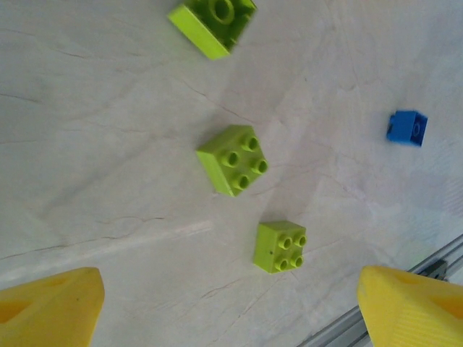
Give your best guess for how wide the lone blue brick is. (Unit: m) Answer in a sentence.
My estimate is 0.035m.
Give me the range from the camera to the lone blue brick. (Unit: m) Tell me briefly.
0.280m.
